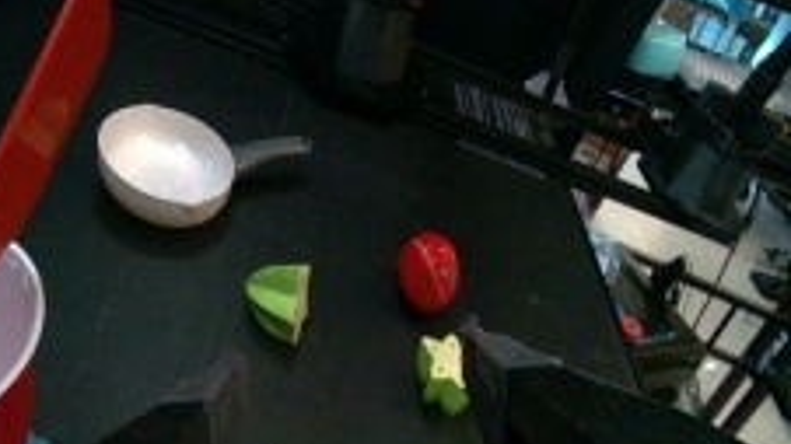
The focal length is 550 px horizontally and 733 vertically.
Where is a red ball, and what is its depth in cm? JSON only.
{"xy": [425, 274], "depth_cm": 49.1}
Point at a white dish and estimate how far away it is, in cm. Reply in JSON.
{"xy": [166, 162], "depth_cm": 53.8}
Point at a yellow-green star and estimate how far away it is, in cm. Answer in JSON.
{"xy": [442, 372], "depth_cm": 43.5}
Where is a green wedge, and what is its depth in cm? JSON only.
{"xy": [281, 302], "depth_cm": 43.0}
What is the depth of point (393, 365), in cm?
46.9
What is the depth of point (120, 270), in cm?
44.1
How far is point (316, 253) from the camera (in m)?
0.527
